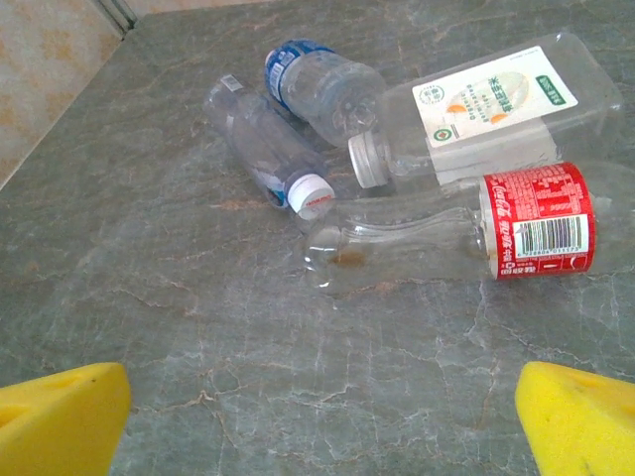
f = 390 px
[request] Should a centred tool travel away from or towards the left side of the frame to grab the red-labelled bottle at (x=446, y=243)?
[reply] Away from.
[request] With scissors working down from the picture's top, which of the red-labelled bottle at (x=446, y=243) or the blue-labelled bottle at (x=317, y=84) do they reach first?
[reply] The blue-labelled bottle.
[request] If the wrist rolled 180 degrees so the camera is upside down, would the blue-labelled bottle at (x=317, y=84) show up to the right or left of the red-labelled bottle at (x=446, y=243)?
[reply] Right.
